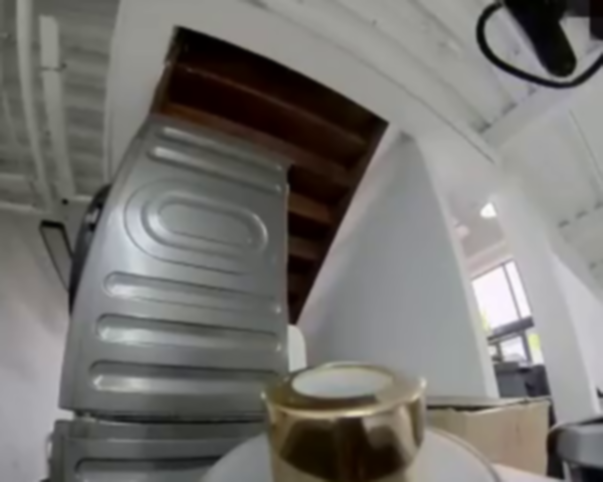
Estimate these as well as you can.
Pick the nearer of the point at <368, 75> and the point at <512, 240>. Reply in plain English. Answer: Between the point at <368, 75> and the point at <512, 240>, the one closer to the camera is the point at <368, 75>.
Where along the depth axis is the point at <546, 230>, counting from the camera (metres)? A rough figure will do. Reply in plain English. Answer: Relative to the camera, the point at <546, 230> sits at a depth of 2.4 meters.
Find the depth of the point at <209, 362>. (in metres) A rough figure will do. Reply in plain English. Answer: The estimated depth of the point at <209, 362> from the camera is 0.6 meters.
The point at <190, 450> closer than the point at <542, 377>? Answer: yes
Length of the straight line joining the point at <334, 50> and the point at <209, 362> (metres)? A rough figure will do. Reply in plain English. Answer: The actual distance between the point at <334, 50> and the point at <209, 362> is close to 1.4 meters.
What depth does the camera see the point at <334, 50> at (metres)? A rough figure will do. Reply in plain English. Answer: The z-distance from the camera to the point at <334, 50> is 1.3 meters.
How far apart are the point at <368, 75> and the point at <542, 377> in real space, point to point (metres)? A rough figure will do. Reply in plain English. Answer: Going straight from the point at <368, 75> to the point at <542, 377> covers 2.0 meters.
